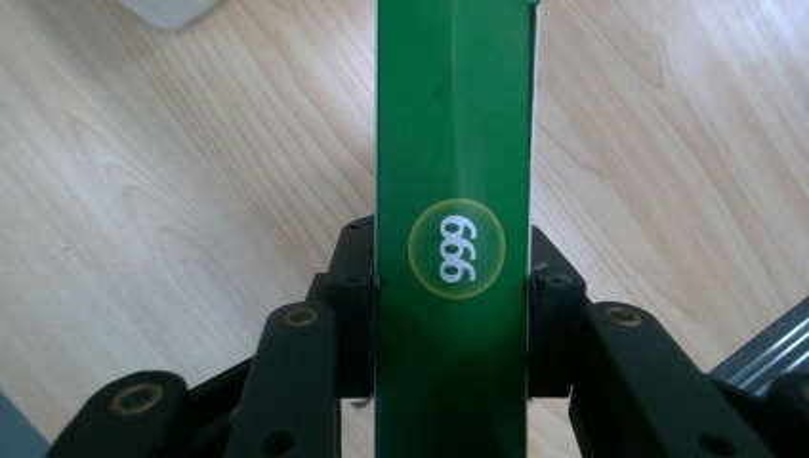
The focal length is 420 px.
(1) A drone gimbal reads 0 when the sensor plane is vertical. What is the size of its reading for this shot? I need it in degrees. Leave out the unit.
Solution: 84
